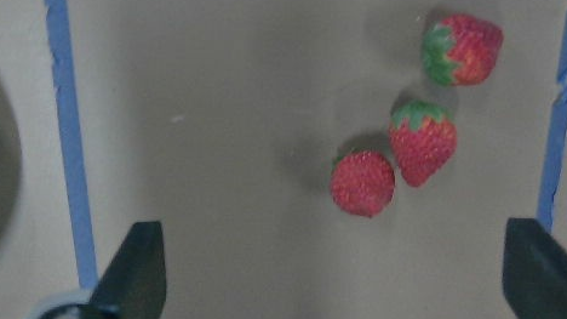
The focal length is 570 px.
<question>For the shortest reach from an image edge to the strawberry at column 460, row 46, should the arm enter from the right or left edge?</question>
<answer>right</answer>
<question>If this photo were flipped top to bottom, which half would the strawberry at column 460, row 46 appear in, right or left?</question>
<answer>right</answer>
